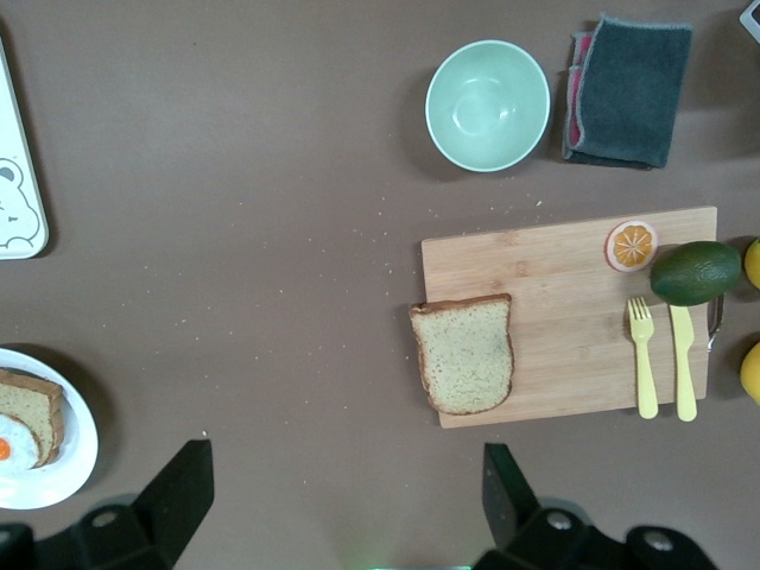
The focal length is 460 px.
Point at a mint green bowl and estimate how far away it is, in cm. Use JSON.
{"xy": [487, 103], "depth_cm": 47.4}
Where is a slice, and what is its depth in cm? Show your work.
Pixel: (463, 335)
Edge pixels: (419, 362), (512, 350)
Apparent size = √((512 - 419)² + (362 - 350)²) = 94 px
Physical size ≈ 10.7 cm
Distance = focal length · physical size / apparent size = 460 · 10.7 / 94 = 52.4 cm
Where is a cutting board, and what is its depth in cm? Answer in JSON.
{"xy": [568, 325], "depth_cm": 53.7}
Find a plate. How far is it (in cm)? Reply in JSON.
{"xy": [38, 487], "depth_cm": 60.1}
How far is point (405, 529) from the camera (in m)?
0.627
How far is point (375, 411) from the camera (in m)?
0.584
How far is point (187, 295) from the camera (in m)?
0.548
